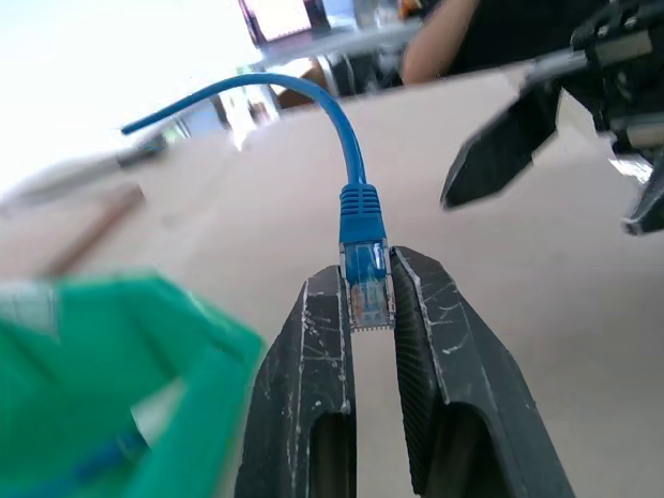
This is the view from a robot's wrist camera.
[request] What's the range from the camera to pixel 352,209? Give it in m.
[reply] Looks like 0.104 meters.
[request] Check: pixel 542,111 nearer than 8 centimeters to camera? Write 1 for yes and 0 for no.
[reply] 0
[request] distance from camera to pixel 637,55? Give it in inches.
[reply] Maybe 5.8 inches.
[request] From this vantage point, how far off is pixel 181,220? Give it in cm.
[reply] Looks like 42.4 centimeters.
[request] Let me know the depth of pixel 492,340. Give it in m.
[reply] 0.065 meters from the camera.
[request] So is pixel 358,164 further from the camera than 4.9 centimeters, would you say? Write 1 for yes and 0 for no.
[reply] 1
